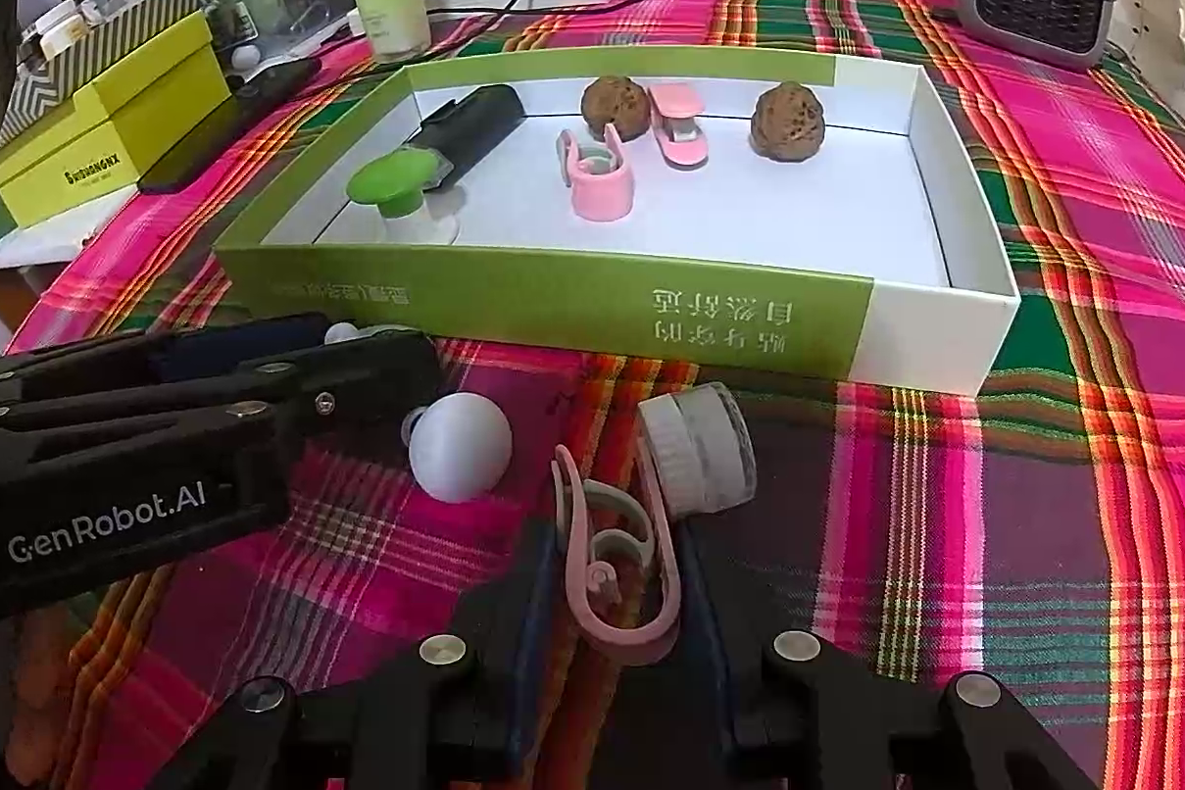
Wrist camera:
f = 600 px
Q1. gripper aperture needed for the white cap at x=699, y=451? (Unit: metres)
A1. It measures about 0.020 m.

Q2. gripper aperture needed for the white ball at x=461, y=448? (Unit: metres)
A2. It measures about 0.025 m.

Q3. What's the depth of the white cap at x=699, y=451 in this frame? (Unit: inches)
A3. It's roughly 4.6 in from the lens.

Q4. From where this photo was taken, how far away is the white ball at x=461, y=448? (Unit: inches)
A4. The white ball at x=461, y=448 sits about 5.1 in away.

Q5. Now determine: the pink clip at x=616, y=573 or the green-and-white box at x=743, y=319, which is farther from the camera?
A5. The green-and-white box is farther.

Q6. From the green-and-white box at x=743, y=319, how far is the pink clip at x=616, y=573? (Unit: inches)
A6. Estimated: 2.6 in.

